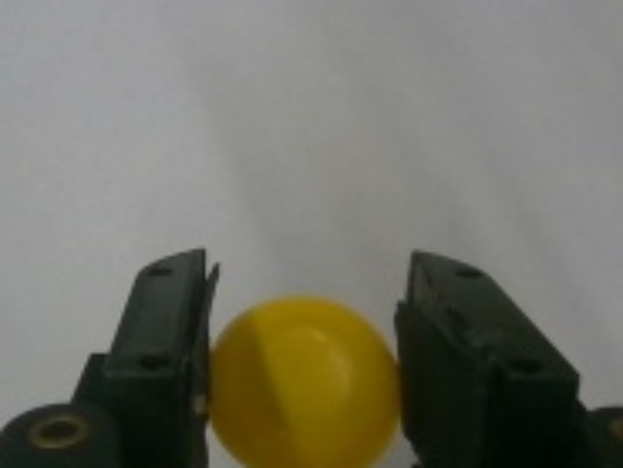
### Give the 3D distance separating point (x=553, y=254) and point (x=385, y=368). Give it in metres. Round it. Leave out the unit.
0.13

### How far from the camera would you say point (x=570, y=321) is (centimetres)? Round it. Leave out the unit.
20

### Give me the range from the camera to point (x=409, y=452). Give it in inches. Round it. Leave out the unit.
7

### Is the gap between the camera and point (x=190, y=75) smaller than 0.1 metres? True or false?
False

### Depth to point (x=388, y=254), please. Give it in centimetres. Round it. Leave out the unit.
20

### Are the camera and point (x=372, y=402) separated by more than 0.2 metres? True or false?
False

